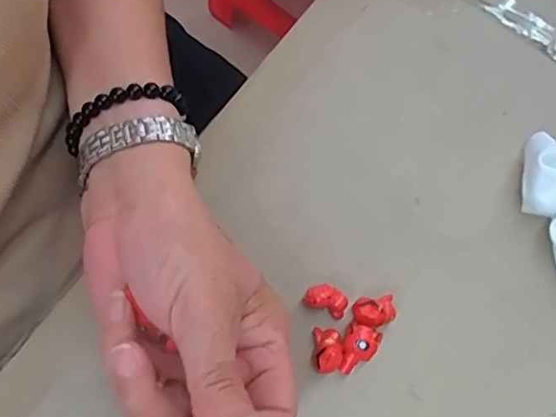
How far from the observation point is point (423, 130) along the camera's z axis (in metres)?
0.29

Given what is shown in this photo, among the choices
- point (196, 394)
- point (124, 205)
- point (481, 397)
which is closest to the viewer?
point (196, 394)

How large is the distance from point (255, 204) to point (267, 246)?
0.074ft

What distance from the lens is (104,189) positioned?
0.836 feet

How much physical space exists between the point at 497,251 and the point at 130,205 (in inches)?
7.16

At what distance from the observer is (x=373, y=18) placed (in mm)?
314

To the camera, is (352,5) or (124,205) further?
(352,5)

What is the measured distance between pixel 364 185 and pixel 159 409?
0.15 m

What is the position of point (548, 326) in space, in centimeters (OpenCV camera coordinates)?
(13.1, 5.7, 27.2)

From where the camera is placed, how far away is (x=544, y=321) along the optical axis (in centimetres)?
27.3

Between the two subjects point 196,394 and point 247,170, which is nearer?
point 196,394

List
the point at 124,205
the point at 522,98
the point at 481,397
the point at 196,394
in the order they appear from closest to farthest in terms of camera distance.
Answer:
the point at 196,394, the point at 124,205, the point at 481,397, the point at 522,98

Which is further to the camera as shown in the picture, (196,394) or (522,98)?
(522,98)

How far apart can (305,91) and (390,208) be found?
7.8cm

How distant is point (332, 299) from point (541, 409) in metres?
0.11

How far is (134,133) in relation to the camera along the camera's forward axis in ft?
0.85

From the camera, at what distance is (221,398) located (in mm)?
212

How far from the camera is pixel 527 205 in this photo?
0.913 ft

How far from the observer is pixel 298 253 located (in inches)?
11.02

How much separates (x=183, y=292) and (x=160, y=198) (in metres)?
0.04

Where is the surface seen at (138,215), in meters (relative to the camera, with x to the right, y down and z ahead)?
(-0.060, 0.003, 0.237)

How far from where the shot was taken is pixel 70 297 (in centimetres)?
28.8

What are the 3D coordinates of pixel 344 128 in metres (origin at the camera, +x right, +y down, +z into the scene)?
(0.036, -0.044, 0.298)
